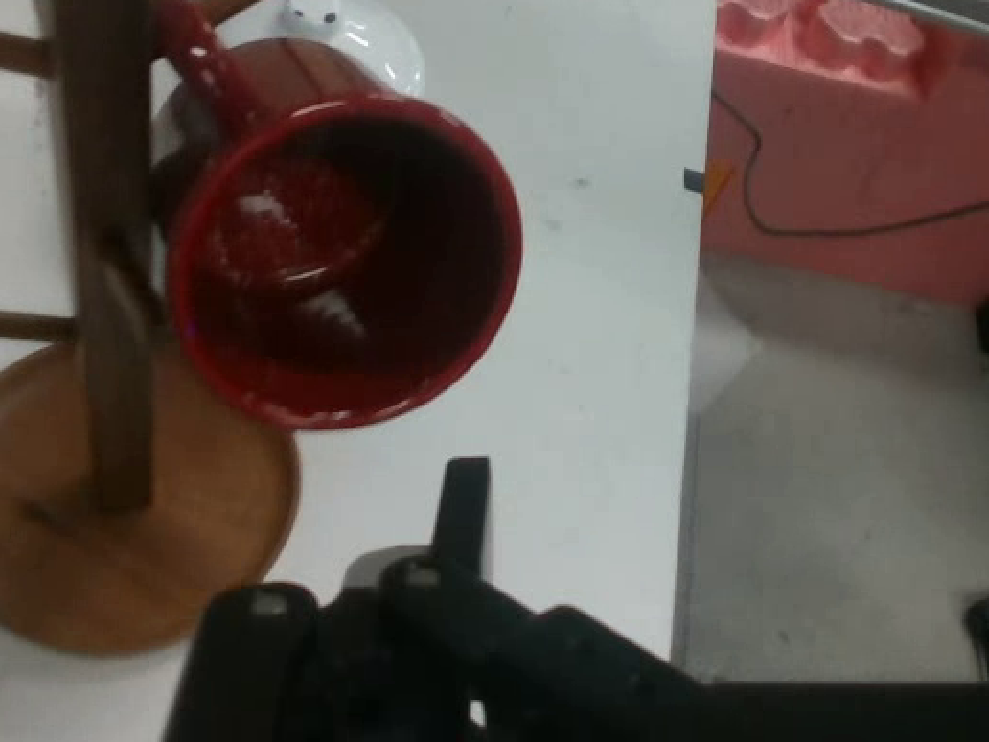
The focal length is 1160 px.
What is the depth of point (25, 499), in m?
0.495
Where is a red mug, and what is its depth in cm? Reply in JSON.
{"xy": [338, 215], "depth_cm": 40.8}
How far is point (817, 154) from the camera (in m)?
1.359
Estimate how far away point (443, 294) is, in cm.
37.3
